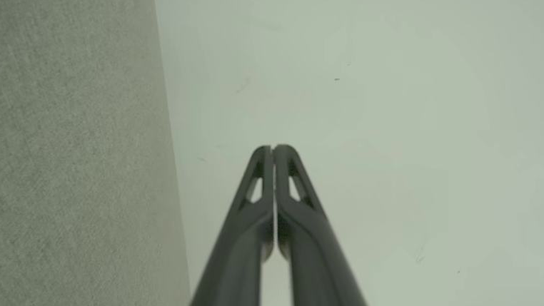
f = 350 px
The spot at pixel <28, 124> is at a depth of 16.0 cm.
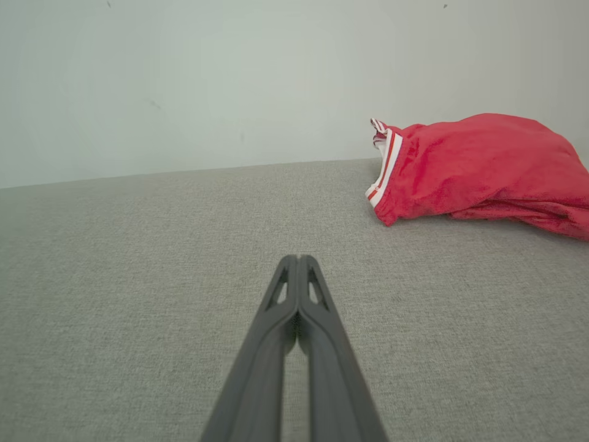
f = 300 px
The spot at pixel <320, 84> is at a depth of 54.1 cm.
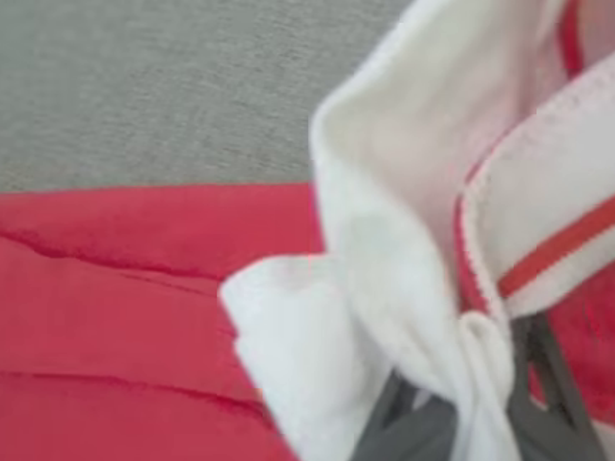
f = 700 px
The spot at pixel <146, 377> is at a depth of 20.2 cm.
